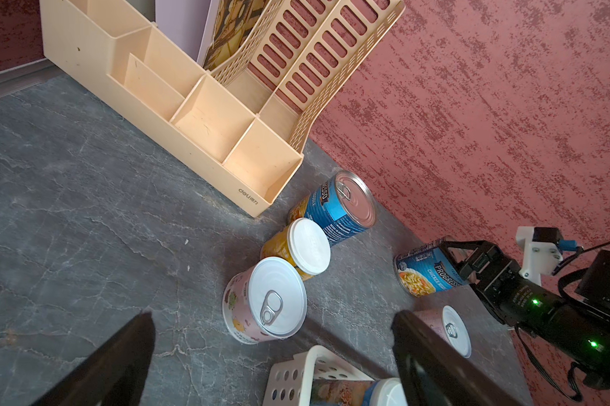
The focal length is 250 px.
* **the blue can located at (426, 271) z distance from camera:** 46.7cm.
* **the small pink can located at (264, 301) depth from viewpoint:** 25.0cm.
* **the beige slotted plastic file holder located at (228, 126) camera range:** 35.0cm.
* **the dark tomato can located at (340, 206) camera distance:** 32.4cm.
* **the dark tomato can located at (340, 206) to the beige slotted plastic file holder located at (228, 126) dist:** 18.5cm.
